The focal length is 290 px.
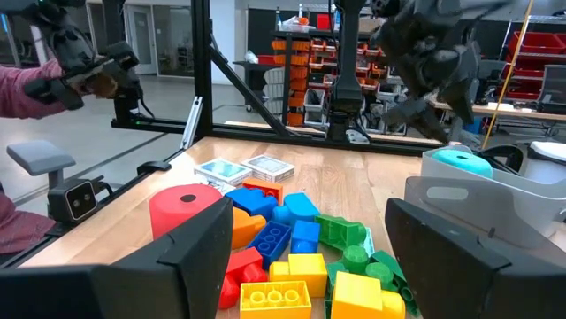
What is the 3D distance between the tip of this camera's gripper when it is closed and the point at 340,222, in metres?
0.256

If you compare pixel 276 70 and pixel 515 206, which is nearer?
pixel 515 206

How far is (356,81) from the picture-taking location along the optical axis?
2.279 ft

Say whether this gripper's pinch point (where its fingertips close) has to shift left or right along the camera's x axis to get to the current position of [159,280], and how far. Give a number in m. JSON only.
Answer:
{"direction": "left", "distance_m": 0.034}

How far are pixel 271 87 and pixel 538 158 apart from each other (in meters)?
2.072

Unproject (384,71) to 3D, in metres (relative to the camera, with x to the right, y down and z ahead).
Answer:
(0.756, -0.676, 2.172)

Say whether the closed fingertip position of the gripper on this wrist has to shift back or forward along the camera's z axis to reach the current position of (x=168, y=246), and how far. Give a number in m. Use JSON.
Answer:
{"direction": "back", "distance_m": 0.042}

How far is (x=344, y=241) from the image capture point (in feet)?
1.144

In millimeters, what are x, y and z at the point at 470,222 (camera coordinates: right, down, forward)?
(266, 90, 408)

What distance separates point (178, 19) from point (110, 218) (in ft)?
17.178

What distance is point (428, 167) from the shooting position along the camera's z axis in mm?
472

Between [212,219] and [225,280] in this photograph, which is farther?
[225,280]

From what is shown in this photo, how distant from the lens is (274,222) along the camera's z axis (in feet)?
1.225

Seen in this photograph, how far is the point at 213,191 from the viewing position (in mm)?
336

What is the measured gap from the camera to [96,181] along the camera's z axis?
0.422 meters

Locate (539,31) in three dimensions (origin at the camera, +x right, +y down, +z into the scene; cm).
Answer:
(378.1, -191.5, 422.8)

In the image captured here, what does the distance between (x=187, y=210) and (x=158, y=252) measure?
24.1 centimetres

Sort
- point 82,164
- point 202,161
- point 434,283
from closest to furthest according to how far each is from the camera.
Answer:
point 434,283 < point 202,161 < point 82,164

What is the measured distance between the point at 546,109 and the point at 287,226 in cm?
255.7

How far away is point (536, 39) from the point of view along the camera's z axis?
4128 millimetres

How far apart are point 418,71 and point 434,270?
42.4 centimetres

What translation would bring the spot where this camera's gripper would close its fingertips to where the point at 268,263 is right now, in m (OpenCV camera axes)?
(-0.029, 0.097, 0.212)

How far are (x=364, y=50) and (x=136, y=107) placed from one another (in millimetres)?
1814

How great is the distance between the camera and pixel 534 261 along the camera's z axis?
0.202 ft

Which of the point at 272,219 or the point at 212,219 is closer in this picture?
the point at 212,219

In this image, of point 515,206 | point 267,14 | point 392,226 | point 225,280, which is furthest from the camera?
point 267,14

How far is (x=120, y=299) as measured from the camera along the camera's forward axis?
43 mm
